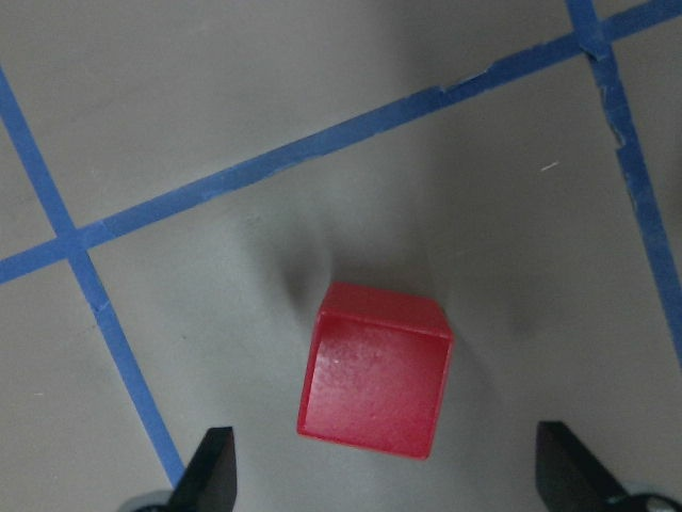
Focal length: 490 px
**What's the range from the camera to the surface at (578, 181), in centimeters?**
That's 20.5 cm.

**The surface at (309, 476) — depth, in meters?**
Estimated at 0.234 m.

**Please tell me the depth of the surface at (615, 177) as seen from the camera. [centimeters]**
That's 20.4 cm.

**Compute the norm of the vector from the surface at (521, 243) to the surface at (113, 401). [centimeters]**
Roughly 19.9 cm in a straight line.

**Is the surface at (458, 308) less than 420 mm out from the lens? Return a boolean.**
true

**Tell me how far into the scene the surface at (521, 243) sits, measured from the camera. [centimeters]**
21.0 cm, roughly.

